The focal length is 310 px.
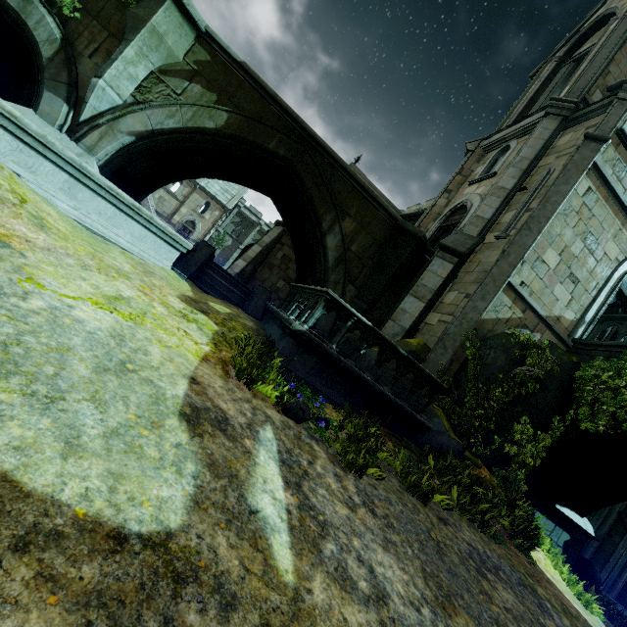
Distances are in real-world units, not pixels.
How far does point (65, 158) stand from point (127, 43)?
4810 mm

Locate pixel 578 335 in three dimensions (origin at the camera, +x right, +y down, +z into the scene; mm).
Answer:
(8559, 712, 10125)

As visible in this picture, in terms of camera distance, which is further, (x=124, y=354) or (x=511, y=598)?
(x=511, y=598)

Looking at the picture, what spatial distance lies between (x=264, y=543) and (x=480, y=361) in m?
8.15

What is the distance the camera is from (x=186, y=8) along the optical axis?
805 cm

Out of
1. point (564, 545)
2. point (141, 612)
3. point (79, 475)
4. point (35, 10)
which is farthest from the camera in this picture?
point (564, 545)

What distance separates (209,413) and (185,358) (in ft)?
3.37

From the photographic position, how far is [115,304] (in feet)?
12.6

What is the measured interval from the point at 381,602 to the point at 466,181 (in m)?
16.5

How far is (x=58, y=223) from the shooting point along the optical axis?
4898 millimetres

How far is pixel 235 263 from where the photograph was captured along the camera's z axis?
1673 centimetres

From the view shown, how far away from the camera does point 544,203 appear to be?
9289 mm

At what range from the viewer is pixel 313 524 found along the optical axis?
2.76 metres

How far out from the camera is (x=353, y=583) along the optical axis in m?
2.43

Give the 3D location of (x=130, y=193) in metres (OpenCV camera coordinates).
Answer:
(-6.46, -4.24, 11.09)

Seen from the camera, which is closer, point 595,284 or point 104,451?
point 104,451

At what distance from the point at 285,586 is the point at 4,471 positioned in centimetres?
168

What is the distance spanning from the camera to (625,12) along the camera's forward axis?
41.3 feet

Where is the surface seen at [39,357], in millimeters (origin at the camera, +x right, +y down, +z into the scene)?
(-1928, 307, 2207)

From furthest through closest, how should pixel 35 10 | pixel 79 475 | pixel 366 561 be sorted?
pixel 35 10 → pixel 366 561 → pixel 79 475

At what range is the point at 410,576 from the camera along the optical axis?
3014 millimetres

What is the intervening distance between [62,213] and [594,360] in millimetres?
13416

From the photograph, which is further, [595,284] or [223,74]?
[595,284]
